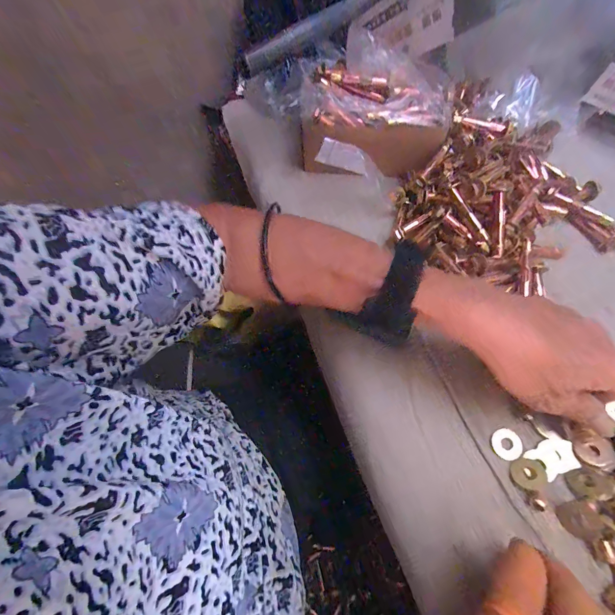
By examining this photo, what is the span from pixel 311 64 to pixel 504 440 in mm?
448

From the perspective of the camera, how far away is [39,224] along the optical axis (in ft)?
0.485

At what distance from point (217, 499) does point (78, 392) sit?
11.8 cm

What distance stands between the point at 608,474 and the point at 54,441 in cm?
33.5

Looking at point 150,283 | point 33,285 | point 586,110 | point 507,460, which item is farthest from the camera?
point 586,110

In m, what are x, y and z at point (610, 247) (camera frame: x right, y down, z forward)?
(0.295, -0.058, 0.315)

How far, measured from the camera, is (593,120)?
388 mm

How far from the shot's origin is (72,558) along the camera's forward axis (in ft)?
0.480

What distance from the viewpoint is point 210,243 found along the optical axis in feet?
0.690

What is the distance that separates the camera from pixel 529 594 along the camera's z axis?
0.161 m

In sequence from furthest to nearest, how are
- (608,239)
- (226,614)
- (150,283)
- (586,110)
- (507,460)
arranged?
(586,110) → (608,239) → (507,460) → (226,614) → (150,283)

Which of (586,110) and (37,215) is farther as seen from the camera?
(586,110)

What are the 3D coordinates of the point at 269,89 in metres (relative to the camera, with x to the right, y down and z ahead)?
(-0.047, -0.267, 0.399)

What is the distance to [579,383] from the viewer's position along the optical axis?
0.201m

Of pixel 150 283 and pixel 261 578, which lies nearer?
pixel 150 283

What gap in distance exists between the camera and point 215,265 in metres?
0.210

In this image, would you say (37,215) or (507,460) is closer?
(37,215)

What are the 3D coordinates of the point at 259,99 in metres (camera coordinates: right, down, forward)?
(-0.061, -0.262, 0.408)

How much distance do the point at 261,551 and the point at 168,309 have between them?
0.695ft

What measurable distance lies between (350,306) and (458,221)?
14.2 cm

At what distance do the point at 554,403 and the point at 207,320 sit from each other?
0.803ft

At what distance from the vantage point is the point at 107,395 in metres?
0.179

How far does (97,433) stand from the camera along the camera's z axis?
17.8 cm
